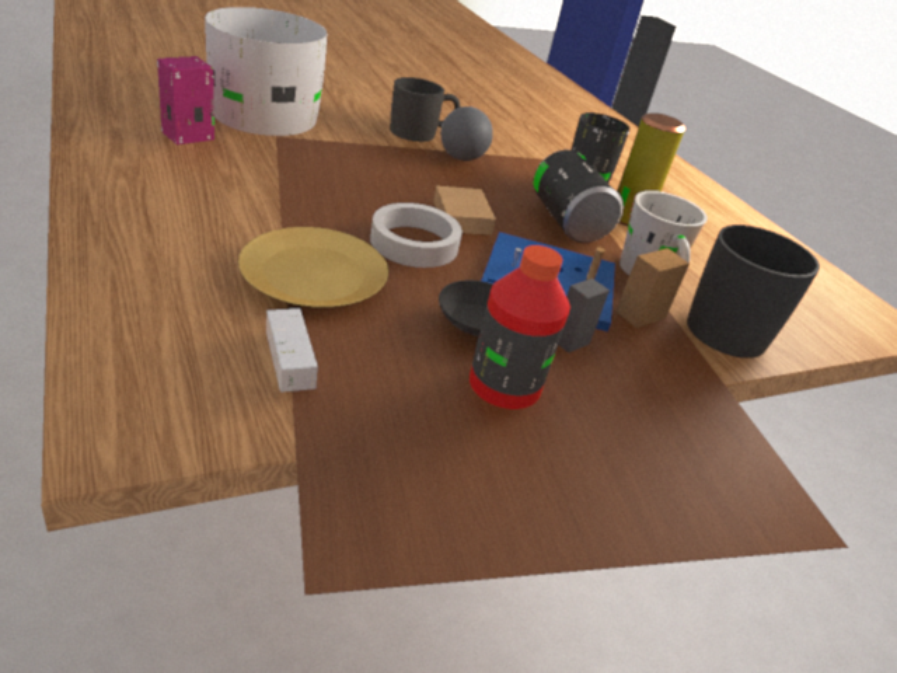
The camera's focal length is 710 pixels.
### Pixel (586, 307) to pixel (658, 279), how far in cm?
9.9 centimetres

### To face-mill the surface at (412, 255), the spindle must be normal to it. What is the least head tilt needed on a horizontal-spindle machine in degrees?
0 degrees

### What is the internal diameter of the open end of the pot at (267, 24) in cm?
15.0 centimetres

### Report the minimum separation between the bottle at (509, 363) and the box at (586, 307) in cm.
5.4 centimetres

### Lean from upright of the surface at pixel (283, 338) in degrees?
89 degrees

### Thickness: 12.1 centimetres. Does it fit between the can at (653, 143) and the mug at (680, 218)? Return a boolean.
false

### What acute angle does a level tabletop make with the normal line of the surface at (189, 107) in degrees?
0 degrees

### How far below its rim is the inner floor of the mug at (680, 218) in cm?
7.2 centimetres

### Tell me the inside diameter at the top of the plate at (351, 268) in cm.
14.0 centimetres

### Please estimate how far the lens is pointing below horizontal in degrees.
36 degrees

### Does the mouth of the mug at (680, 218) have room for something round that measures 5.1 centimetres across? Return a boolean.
true

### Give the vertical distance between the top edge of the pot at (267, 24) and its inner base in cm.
11.6 centimetres

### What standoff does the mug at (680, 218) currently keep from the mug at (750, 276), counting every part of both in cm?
1.5 centimetres

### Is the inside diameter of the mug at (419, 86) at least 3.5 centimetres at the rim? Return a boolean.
true

